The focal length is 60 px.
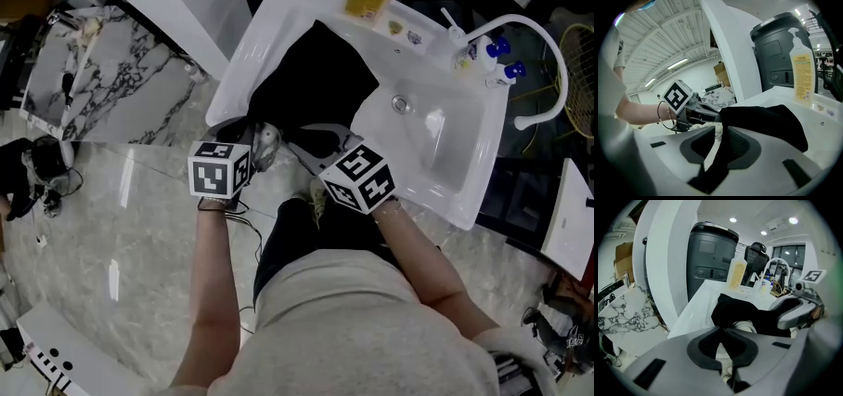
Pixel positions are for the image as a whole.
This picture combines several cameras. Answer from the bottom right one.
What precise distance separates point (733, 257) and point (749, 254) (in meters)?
0.367

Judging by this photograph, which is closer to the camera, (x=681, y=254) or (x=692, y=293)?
(x=681, y=254)

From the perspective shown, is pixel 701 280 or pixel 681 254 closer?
pixel 681 254

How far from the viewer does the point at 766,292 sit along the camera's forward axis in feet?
1.449

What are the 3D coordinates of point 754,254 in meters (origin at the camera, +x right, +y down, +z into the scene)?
(0.518, -0.671, 0.680)

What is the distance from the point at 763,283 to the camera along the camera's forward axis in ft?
1.404

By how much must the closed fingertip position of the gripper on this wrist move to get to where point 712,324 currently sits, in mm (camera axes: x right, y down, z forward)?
(-30, 24, 46)

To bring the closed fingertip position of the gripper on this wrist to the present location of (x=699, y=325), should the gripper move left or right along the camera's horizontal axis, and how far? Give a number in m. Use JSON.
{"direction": "left", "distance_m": 0.063}

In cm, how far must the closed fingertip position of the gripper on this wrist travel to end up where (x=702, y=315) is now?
8.9

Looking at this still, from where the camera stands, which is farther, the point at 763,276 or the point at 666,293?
the point at 763,276

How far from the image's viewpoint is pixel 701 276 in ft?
1.830

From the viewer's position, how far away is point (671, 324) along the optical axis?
17.97 inches

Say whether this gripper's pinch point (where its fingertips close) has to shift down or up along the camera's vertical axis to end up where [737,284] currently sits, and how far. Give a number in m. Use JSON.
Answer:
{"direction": "up", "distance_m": 0.150}

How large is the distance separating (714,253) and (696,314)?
22.80 inches

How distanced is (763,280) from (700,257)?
61.1 cm

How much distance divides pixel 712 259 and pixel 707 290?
0.380 meters

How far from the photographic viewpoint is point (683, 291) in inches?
18.38

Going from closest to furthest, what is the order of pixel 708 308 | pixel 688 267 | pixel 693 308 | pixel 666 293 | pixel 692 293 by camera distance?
pixel 693 308 < pixel 708 308 < pixel 666 293 < pixel 688 267 < pixel 692 293

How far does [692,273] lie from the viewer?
0.522 metres

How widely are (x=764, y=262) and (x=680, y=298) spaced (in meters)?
1.292

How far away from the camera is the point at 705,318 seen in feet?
0.550

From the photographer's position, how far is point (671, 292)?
0.995ft

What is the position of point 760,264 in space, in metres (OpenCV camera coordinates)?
(0.665, -0.570, 0.774)

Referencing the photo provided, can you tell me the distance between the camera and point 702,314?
174mm

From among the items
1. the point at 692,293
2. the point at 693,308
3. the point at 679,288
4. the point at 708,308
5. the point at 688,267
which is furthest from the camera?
the point at 692,293

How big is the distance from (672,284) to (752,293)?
2.028 feet

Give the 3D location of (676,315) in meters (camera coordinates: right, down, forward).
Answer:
(-0.354, 0.141, 0.393)
